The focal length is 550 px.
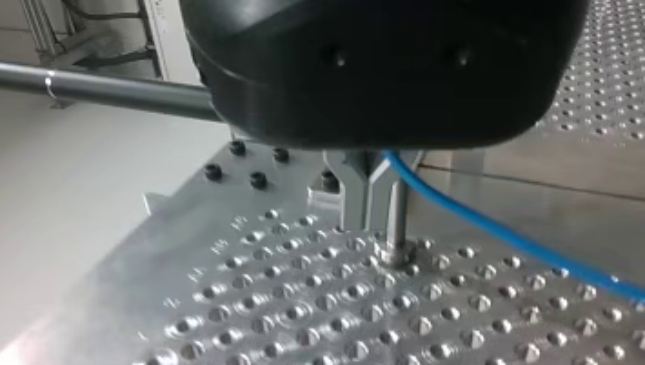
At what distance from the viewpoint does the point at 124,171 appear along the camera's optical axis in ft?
5.42

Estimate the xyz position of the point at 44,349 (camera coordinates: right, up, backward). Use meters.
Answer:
(-0.111, -0.067, -0.221)

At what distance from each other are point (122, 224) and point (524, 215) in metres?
1.33

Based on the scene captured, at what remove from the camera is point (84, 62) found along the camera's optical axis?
6.938 feet

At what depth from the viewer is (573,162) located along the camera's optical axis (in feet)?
1.04

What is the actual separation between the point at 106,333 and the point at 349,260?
108 millimetres

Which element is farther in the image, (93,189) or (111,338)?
(93,189)

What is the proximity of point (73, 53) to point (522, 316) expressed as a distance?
2.11m

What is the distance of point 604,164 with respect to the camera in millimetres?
312

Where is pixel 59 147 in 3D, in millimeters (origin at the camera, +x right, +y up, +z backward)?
(-852, 112, -1793)

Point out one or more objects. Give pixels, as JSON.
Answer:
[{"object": "blue cable", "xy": [520, 247]}, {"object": "thin post", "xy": [396, 220]}]

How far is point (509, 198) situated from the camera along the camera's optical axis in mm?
289

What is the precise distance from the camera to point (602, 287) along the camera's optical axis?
231mm

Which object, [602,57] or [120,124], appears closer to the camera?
[602,57]

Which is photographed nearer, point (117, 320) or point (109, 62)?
point (117, 320)

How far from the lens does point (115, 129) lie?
1869mm

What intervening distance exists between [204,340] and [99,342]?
0.04 metres

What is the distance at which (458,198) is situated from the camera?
29.1cm
